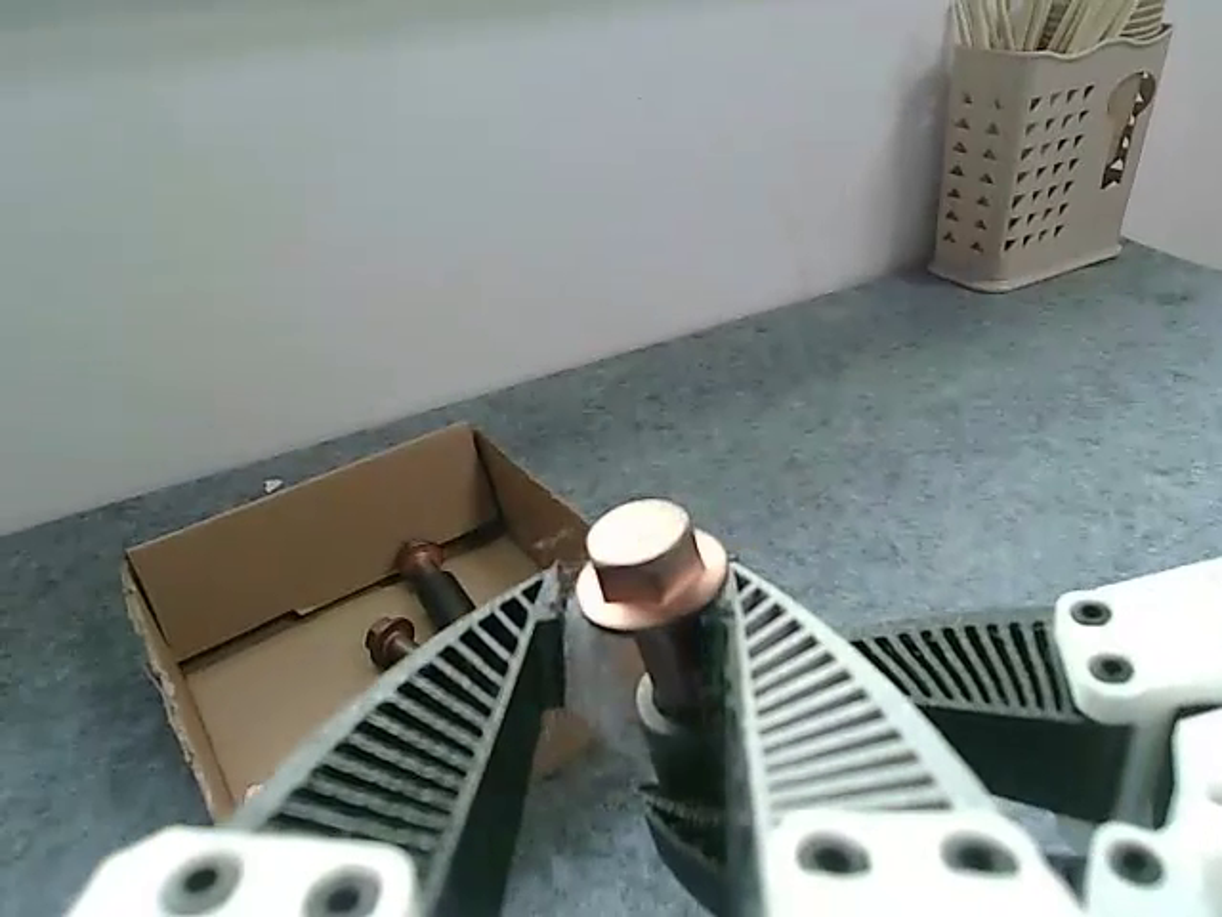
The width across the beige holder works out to 14.3 cm.
